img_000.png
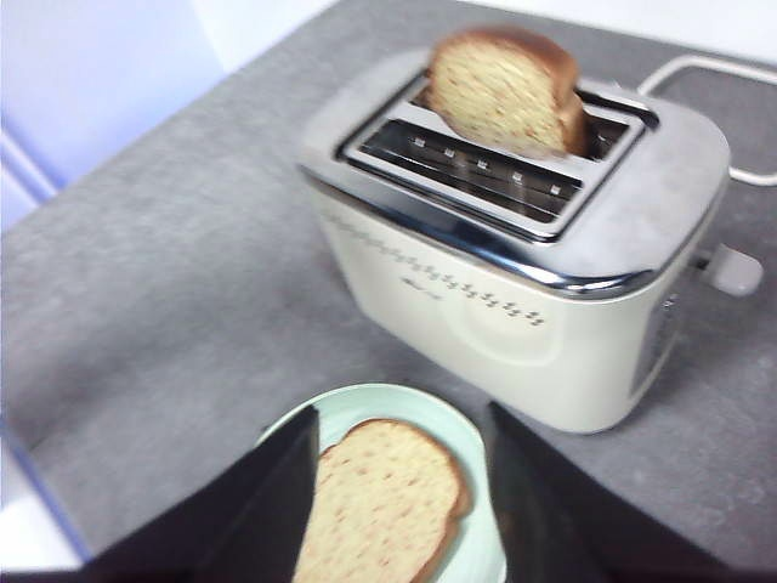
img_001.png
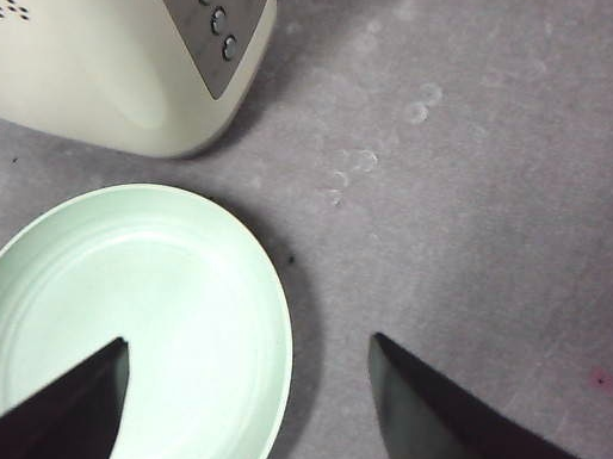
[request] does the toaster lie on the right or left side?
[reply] Left
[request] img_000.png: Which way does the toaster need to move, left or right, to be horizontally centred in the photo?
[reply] Left
